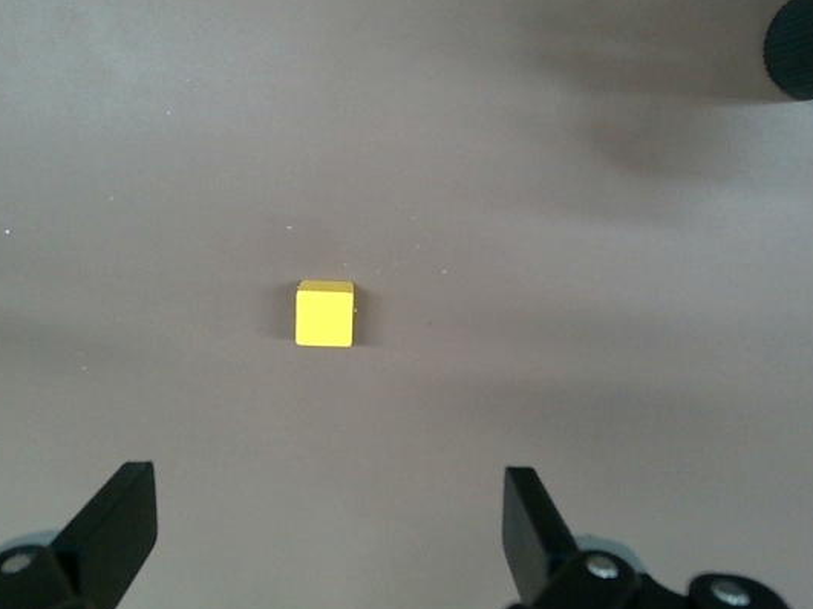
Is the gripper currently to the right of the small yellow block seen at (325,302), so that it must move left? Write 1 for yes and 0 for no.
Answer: 1
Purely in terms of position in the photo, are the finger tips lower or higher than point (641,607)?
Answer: The finger tips are higher in the photo.
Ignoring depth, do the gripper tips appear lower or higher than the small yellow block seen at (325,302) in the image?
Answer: In the image, the gripper tips appear lower than the small yellow block seen at (325,302).
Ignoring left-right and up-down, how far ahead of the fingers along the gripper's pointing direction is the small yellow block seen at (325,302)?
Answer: The small yellow block seen at (325,302) is 35.4 cm ahead.
